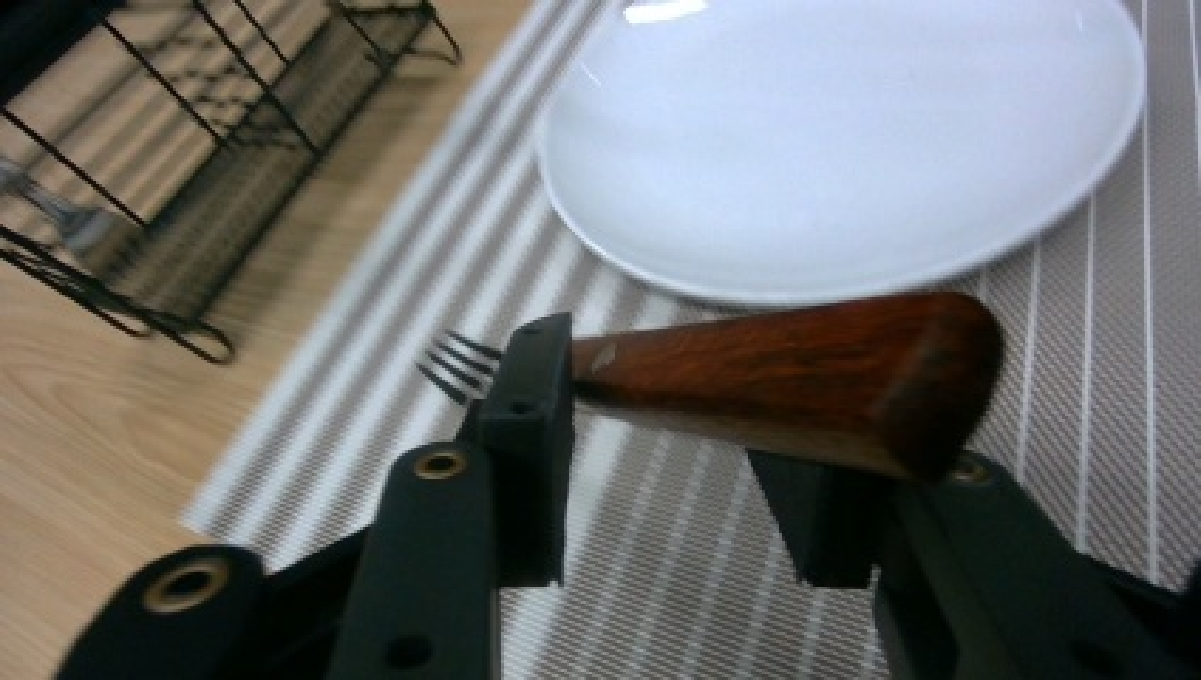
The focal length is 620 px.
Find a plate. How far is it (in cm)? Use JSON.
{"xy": [851, 140], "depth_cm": 22.1}
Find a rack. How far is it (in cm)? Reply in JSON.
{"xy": [213, 182], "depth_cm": 35.1}
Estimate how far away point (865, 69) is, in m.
0.238
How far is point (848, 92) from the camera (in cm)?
23.5
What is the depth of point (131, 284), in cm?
31.8
